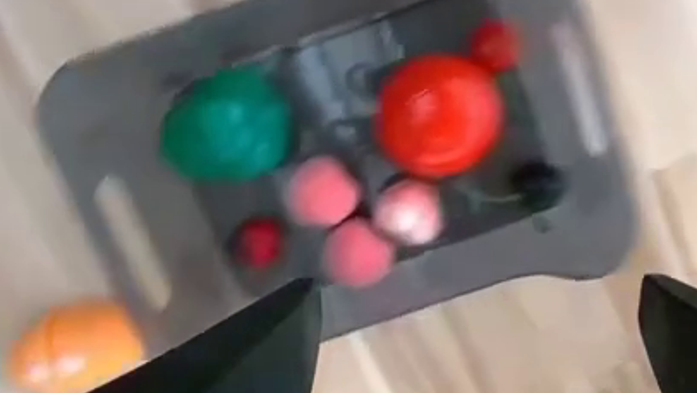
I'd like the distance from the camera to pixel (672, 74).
The camera is 26 centimeters from pixel (672, 74).
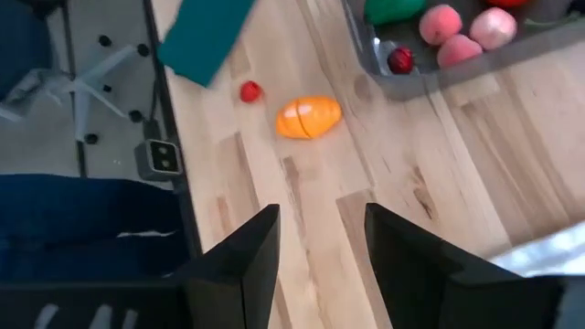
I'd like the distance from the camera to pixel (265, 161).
The camera is 35 centimeters from pixel (265, 161).
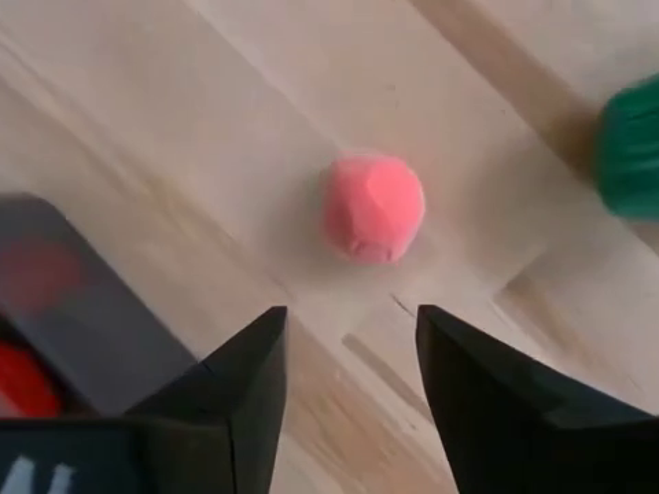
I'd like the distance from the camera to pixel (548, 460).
The camera is 6 centimeters from pixel (548, 460).
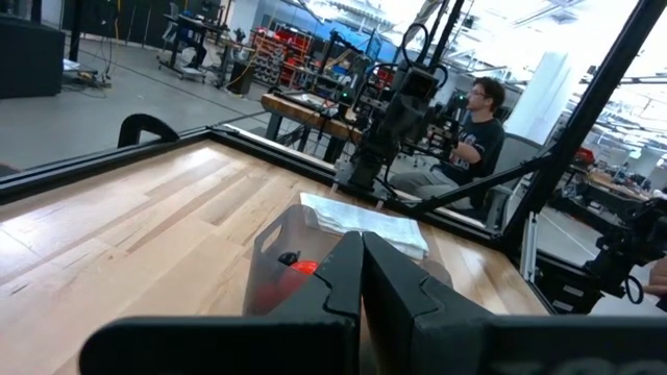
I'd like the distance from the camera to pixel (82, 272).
The camera is 30 centimeters from pixel (82, 272).
